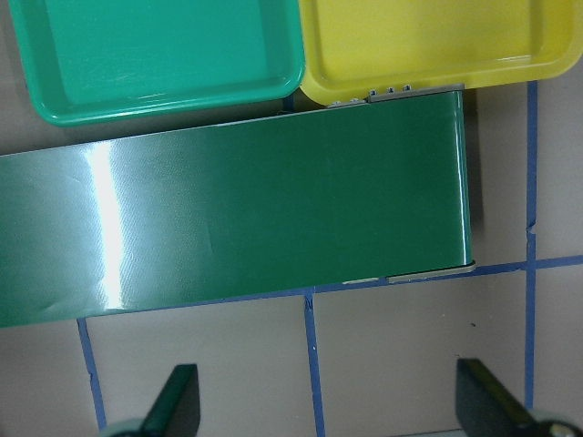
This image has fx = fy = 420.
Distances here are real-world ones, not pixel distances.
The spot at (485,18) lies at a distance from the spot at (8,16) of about 0.44 metres.
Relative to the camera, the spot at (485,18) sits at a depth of 0.39 metres.
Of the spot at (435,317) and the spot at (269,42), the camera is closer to the spot at (269,42).
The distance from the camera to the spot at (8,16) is 0.39 metres.
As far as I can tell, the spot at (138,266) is 0.37 metres from the camera.
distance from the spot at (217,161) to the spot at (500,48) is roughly 0.29 metres
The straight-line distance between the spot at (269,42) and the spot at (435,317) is 0.33 metres.
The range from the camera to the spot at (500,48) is 0.40 metres.
